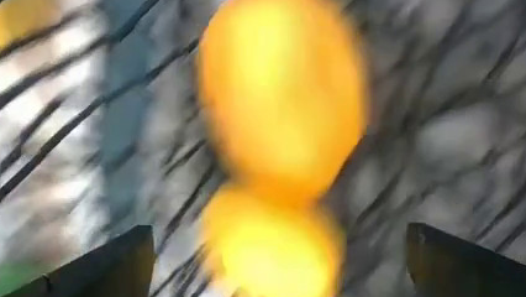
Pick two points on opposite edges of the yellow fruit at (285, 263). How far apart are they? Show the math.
Real span: about 5.9 cm
Opposite edges: (204, 240), (338, 279)
Span in pixels = sqrt((338 - 204)^2 + (279 - 240)^2) = 140 px
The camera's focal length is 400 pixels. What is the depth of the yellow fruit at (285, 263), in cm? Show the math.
Distance from the camera = focal length * real span / span in pixels = 400 * 5.9 / 140 = 16.9 cm
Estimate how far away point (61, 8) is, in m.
0.199
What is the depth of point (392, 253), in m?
0.210
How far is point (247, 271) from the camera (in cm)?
16.6
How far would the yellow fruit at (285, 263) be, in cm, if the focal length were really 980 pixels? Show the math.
Distance from the camera = focal length * real span / span in pixels = 980 * 5.9 / 140 = 41.3 cm
